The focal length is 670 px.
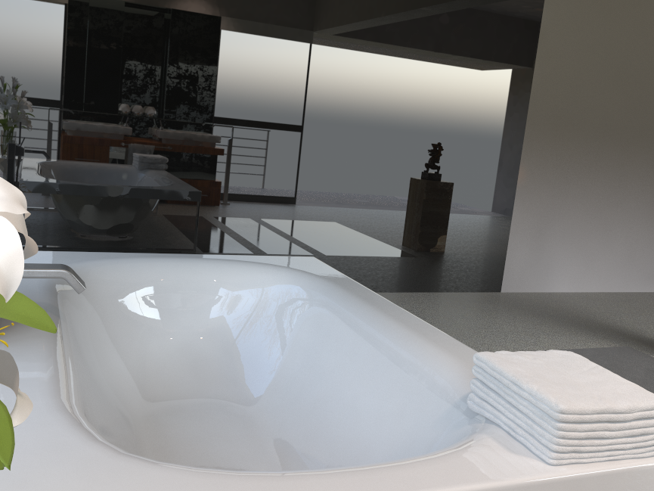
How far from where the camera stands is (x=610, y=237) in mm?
5537

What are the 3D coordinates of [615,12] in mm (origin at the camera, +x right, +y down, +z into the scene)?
(2197, -1772, 5090)

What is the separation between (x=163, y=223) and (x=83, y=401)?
2505mm

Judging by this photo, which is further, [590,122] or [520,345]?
[590,122]

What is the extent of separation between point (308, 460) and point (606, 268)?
13.7 ft

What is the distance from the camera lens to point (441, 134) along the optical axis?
470cm

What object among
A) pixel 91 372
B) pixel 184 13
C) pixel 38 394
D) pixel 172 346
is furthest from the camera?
pixel 184 13

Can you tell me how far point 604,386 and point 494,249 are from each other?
12.1 feet

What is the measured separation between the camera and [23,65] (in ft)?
11.7

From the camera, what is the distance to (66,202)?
12.5 feet

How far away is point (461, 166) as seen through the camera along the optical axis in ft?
15.8

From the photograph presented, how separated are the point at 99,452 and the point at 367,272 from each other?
3547 millimetres

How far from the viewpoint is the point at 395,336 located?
2.16 meters

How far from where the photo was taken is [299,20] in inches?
162

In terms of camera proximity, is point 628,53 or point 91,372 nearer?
point 91,372

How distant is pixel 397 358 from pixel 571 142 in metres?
3.69

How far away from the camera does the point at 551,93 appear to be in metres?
5.00

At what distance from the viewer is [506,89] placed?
15.9ft

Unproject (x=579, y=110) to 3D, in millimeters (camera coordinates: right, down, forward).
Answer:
(1933, -1037, 5141)

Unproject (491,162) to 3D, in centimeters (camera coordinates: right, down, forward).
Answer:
(121, -61, 492)

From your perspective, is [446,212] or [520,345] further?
[446,212]

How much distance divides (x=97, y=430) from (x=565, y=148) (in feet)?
14.3

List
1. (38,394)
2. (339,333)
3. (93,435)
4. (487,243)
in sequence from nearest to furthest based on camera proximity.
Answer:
(93,435), (38,394), (339,333), (487,243)
